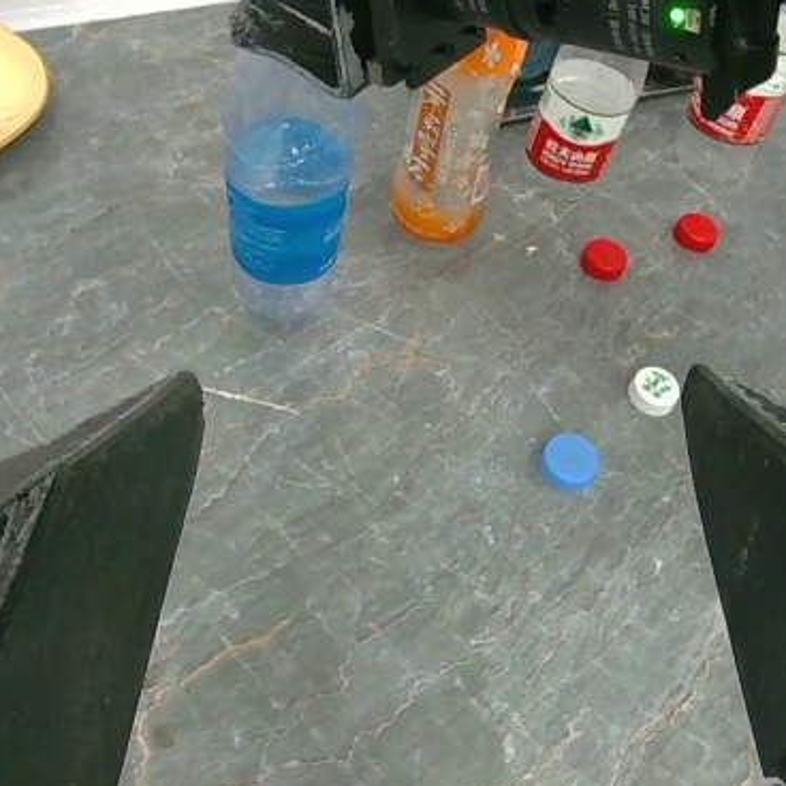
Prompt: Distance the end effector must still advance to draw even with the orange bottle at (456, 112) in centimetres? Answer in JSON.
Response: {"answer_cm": 31}

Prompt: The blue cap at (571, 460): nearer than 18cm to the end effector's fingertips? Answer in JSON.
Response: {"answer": false}

